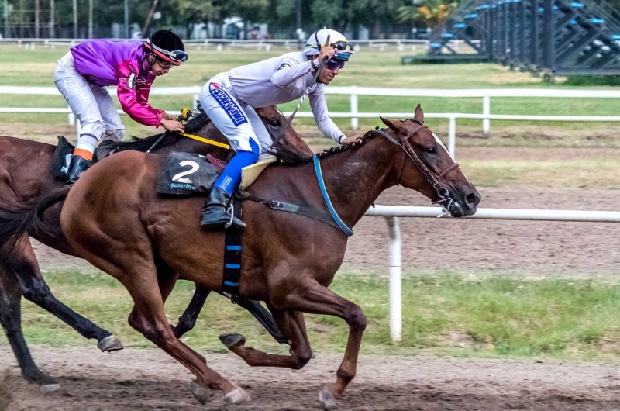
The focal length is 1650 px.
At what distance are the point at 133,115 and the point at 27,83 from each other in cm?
3499

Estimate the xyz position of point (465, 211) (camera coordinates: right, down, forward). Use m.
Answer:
(0.80, 0.03, 8.55)

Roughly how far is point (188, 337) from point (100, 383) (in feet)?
5.94

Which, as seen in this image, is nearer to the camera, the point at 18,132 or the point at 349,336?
the point at 349,336

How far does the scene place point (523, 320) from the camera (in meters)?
11.3

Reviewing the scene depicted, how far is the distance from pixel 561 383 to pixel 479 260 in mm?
4394

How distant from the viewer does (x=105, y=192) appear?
900 centimetres

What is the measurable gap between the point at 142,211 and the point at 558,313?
12.0ft

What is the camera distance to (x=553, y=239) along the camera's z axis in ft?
48.6

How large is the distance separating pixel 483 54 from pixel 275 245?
64.1 meters

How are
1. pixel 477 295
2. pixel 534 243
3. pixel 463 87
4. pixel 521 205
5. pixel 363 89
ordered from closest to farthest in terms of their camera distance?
1. pixel 477 295
2. pixel 534 243
3. pixel 521 205
4. pixel 363 89
5. pixel 463 87

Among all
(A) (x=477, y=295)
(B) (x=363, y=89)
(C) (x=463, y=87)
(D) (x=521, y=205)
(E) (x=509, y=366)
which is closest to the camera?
(E) (x=509, y=366)

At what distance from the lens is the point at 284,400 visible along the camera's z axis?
893 centimetres

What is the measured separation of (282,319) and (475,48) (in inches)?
2491

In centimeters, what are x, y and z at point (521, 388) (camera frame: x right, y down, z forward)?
(118, 102, 926)

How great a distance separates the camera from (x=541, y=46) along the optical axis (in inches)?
1924

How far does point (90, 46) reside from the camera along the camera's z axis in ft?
36.4

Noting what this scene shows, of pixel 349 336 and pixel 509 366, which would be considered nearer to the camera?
pixel 349 336

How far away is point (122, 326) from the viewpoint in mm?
11633

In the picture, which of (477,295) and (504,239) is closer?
(477,295)

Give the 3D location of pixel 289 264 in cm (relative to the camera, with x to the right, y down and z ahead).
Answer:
(-11, 31, 859)

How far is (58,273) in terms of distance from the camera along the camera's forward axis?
13586mm

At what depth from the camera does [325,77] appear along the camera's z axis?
9148 millimetres
